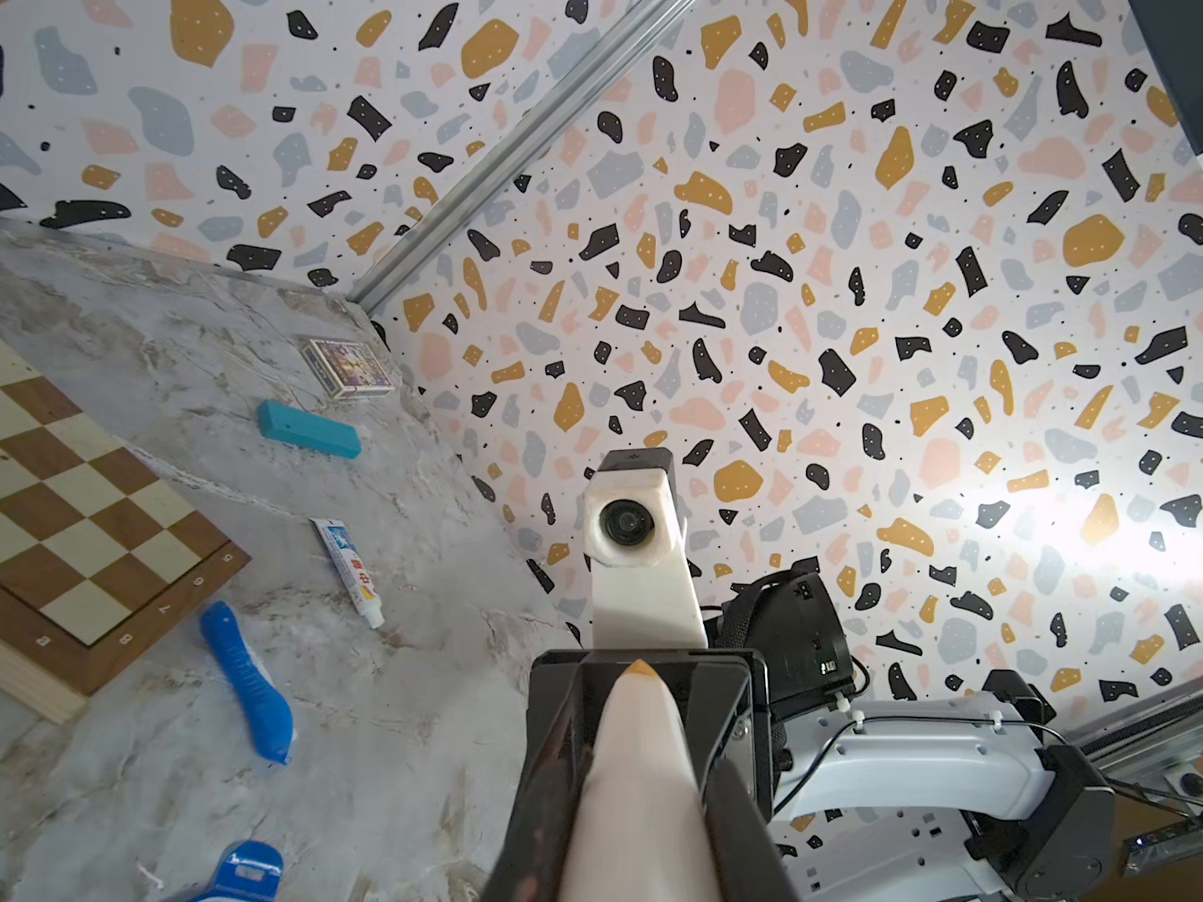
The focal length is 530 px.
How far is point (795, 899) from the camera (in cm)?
6.3
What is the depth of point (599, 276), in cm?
70.4
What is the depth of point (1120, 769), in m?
0.657
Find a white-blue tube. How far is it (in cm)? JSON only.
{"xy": [350, 562], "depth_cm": 46.0}
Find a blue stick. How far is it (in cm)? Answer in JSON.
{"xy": [247, 685], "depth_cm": 34.3}
